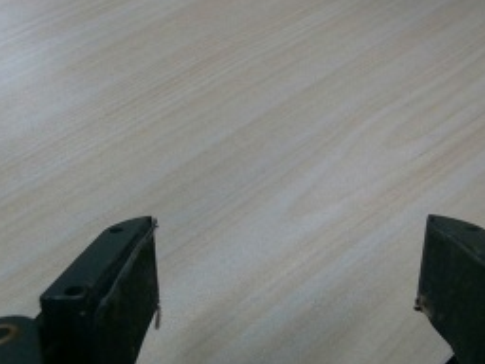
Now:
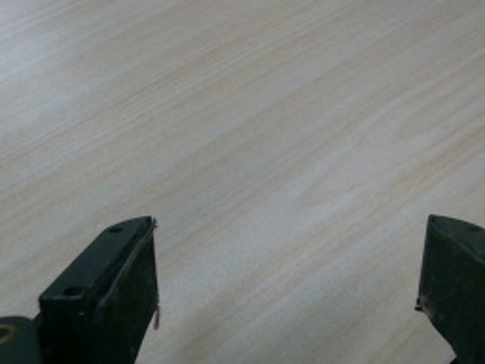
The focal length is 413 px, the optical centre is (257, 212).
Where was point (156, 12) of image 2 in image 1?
[147, 22]
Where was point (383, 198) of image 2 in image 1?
[372, 207]
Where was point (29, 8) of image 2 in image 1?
[20, 19]
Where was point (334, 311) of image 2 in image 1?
[324, 320]
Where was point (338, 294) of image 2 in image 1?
[328, 303]
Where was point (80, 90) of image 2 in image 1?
[71, 100]
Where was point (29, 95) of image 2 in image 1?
[20, 106]
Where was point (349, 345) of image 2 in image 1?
[339, 354]
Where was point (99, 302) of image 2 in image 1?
on the gripper
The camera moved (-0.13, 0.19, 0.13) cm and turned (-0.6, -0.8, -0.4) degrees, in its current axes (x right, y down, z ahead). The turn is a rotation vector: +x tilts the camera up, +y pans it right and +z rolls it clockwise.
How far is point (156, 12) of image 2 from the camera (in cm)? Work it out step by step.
Same point in image 1: (147, 22)
Lens distortion: small
With the camera's turn undone = (147, 22) rotated by (0.6, 0.8, 0.4) degrees = (154, 17)
Parallax in y = 17 - 12 = 5 px, too small to triangulate
Estimated depth ~ 19.7 cm
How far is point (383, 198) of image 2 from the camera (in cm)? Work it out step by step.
Same point in image 1: (372, 207)
Lens distortion: small
With the camera's turn undone = (372, 207) rotated by (0.6, 0.8, 0.4) degrees = (378, 203)
Parallax in x = 378 - 383 = -5 px, too small to triangulate
Estimated depth ~ 14.7 cm
